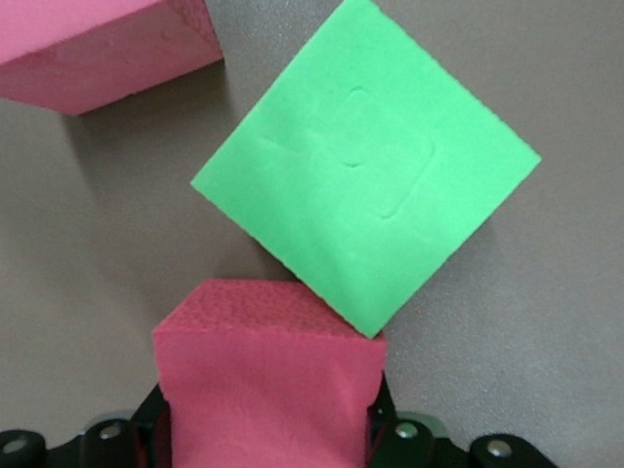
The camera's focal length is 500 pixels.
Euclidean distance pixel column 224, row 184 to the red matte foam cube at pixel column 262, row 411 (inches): 2.3
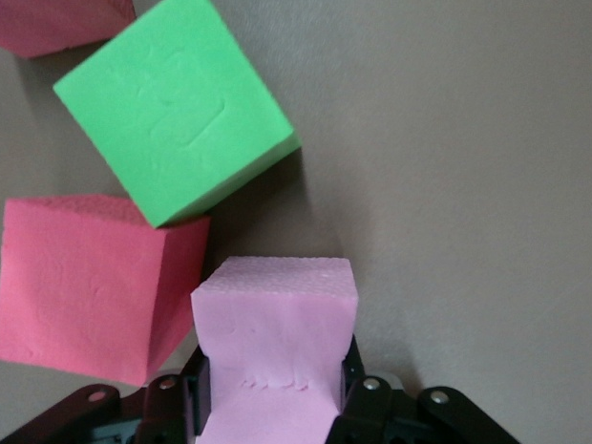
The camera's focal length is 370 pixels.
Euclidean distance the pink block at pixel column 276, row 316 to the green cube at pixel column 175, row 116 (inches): 3.0
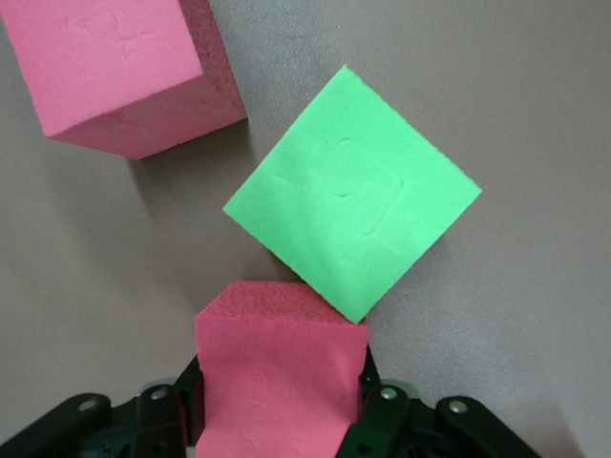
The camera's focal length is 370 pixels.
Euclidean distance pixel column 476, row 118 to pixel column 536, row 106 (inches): 1.1
